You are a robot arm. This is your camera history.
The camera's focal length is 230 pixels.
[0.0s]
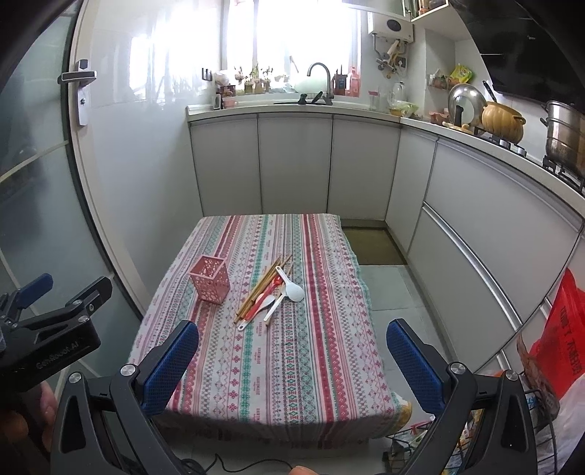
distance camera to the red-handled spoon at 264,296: 58.3 centimetres
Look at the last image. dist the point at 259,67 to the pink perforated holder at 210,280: 172.3 centimetres
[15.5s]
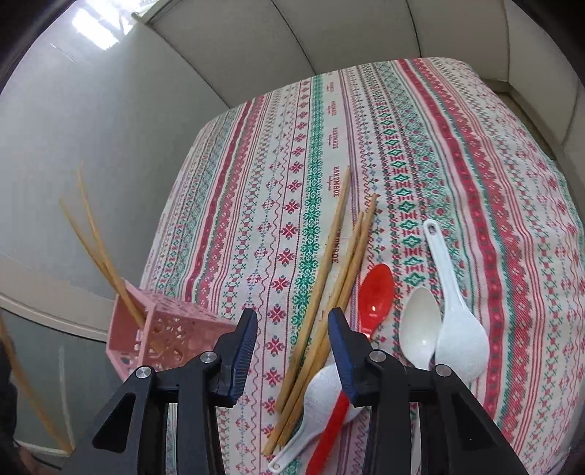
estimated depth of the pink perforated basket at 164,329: 13.2 centimetres
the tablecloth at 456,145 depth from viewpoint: 17.3 centimetres
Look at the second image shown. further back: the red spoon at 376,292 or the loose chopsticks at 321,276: the loose chopsticks
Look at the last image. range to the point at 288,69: 61.3 centimetres
